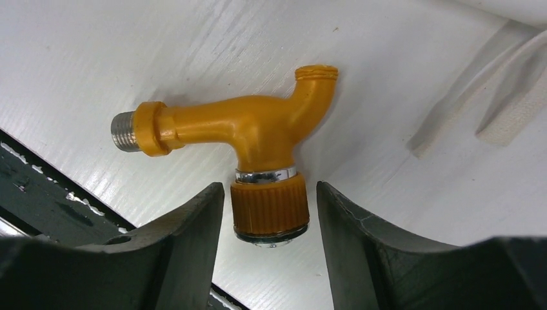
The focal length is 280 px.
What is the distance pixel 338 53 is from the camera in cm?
13.6

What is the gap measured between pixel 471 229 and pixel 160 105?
0.18 metres

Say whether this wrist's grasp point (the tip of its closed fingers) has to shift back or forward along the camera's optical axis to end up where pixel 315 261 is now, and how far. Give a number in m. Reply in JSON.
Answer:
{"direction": "forward", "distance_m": 0.022}

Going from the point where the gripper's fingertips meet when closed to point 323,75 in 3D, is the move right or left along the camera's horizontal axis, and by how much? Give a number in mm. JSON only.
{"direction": "right", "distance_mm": 25}

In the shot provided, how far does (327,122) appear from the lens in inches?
5.75

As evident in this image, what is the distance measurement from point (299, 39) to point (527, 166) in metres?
0.14

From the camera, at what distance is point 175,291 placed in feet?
0.25

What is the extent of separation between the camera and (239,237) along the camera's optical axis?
133mm

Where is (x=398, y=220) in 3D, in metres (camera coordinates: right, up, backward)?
(0.073, -0.037, -0.160)

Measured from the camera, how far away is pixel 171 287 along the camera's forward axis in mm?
74

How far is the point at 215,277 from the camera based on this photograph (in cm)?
18.0

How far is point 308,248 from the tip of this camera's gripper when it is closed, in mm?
50

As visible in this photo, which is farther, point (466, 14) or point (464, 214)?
point (464, 214)

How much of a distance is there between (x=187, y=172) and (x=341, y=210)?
0.309 feet

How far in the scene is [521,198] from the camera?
0.15 metres

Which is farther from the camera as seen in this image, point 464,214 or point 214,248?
point 464,214

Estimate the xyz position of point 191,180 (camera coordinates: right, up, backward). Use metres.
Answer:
(-0.046, -0.014, -0.160)

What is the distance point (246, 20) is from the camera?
0.439 ft

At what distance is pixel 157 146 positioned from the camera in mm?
129

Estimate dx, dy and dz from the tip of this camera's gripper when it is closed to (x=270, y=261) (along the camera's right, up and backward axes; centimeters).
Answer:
(0.1, -4.9, -2.4)

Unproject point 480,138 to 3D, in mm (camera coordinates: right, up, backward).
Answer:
(108, 9, -143)

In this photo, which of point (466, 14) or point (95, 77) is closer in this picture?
point (466, 14)

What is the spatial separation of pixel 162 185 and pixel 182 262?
90mm

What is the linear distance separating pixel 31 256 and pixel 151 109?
103mm

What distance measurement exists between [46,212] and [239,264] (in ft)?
0.41

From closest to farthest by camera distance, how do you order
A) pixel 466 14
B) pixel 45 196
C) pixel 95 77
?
pixel 466 14 < pixel 95 77 < pixel 45 196

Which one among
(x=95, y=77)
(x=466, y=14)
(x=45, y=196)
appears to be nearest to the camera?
(x=466, y=14)
